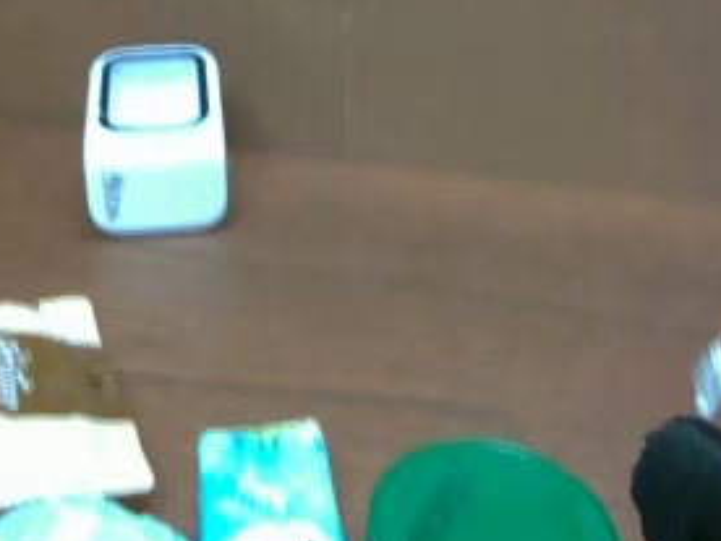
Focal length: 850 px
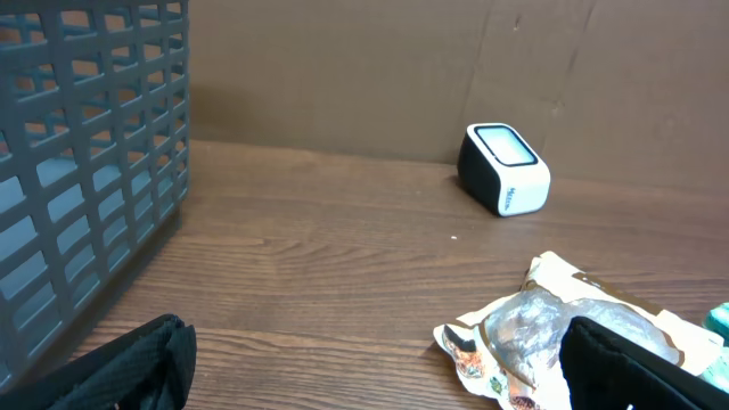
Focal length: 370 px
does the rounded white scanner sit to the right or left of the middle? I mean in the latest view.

right

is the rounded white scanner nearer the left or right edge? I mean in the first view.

left

